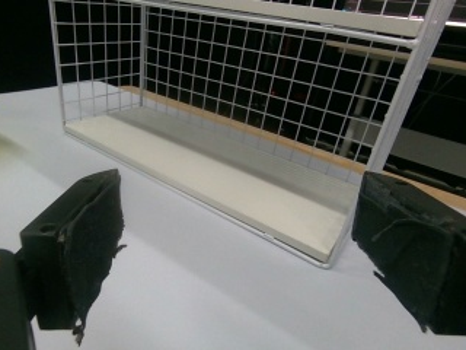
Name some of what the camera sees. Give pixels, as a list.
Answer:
- rack [248, 110]

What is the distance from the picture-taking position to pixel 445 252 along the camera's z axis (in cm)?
6.4

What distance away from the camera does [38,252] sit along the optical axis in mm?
63

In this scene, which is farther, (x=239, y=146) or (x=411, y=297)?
(x=239, y=146)

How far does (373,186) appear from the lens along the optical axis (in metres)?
0.084

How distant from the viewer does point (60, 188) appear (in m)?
0.326

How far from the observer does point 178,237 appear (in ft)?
0.959

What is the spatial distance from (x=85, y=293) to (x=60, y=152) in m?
0.379

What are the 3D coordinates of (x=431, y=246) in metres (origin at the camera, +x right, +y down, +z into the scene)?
(0.040, 0.014, 0.067)

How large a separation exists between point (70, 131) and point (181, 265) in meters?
0.290

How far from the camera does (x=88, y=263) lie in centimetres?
7.5

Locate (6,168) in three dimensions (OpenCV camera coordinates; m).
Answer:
(-0.261, -0.008, 0.341)

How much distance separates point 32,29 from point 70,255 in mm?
700

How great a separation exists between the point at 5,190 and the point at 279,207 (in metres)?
0.285

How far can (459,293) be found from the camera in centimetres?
6.5

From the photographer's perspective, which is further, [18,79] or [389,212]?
[18,79]

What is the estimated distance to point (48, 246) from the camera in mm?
63

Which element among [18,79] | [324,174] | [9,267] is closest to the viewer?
[9,267]
